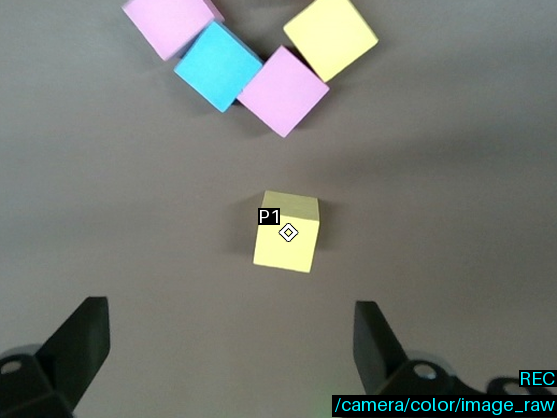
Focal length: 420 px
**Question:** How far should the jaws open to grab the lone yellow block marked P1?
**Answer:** 6.2cm

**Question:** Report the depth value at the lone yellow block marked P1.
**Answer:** 42.3cm

